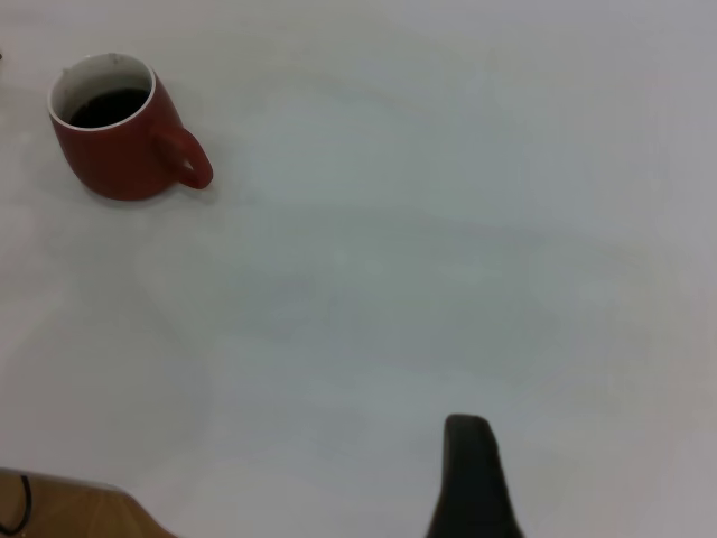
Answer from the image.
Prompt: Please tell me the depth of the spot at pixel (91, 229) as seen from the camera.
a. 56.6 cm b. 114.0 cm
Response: a

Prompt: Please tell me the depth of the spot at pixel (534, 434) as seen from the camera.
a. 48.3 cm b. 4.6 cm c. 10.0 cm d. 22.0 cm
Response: a

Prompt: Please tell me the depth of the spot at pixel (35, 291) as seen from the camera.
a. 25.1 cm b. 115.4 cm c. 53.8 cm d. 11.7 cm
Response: c

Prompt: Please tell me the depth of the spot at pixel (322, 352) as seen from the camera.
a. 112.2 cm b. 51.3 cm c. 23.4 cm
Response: b

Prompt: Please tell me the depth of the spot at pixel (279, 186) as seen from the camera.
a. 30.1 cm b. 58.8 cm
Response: b

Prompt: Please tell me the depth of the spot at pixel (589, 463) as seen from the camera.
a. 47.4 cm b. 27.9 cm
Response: a

